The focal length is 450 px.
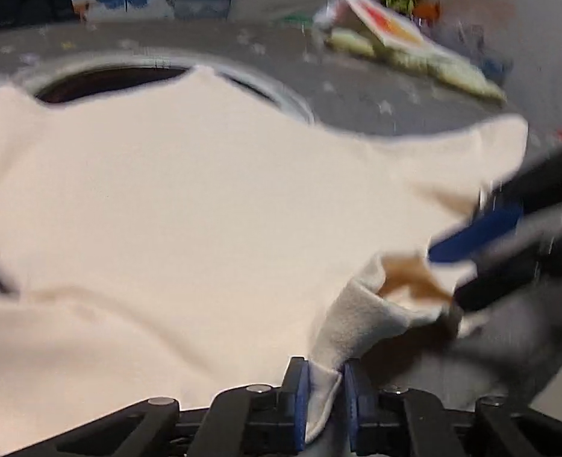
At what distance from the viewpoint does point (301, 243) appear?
0.808 feet

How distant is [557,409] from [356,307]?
1234 mm

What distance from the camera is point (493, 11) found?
1638mm

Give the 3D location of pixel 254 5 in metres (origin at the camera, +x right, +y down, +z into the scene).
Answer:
(-0.140, -1.013, 1.867)

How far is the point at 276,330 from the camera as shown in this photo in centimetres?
19.2

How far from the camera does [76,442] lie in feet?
0.235

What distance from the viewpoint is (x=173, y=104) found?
36.9 cm

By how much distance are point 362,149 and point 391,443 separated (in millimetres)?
281

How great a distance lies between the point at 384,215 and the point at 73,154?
0.211 m

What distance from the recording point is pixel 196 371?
0.163 metres

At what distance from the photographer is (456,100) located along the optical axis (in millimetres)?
591

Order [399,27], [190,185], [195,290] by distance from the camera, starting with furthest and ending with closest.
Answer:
[399,27] → [190,185] → [195,290]

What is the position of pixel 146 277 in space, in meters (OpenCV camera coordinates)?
(-0.063, 0.022, 0.200)

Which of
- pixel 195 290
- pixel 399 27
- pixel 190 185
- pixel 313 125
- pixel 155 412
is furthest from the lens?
pixel 399 27

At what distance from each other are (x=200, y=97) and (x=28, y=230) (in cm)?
22.6

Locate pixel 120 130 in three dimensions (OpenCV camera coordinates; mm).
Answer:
(-120, -74, 315)

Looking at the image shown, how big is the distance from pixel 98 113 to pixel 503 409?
344 mm

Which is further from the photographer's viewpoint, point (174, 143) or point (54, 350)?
point (174, 143)

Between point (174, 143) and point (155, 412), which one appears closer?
point (155, 412)

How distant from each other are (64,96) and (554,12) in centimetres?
180.8

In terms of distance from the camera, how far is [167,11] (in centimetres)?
166.8

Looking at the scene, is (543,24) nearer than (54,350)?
No

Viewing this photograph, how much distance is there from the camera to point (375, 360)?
0.641 feet
